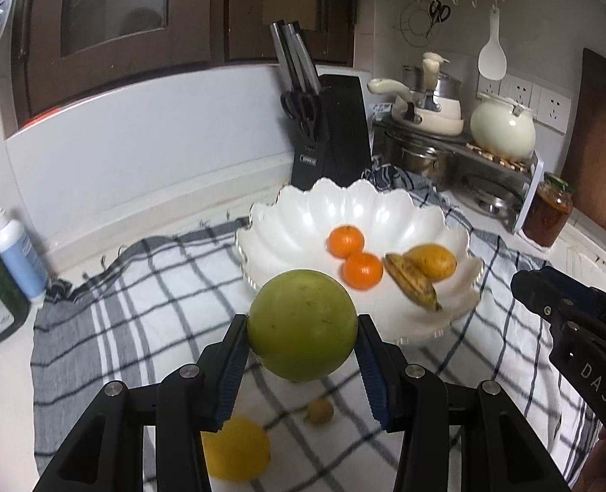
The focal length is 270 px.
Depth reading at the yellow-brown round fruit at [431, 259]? Close to 29.2 cm.
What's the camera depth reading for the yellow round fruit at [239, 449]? I'd estimate 13.5 cm.
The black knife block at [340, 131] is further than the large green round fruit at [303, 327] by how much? My estimate is 35.2 cm.
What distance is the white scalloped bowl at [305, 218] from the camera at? Estimated at 38.5 cm.
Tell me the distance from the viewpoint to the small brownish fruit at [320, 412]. Somewhere near 18.7 cm.
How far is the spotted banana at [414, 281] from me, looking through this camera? The depth is 28.8 cm.
